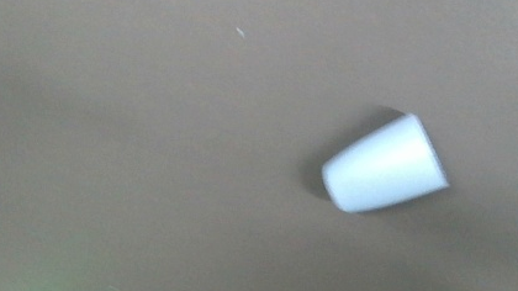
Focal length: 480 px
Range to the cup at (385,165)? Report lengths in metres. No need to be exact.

The distance between the lens and the cup at (385,165) is 0.48 metres.

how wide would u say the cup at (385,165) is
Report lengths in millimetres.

Width-wise, the cup at (385,165) comes in at 78 millimetres.

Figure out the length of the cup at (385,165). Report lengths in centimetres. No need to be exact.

The overall length of the cup at (385,165) works out to 12 centimetres.

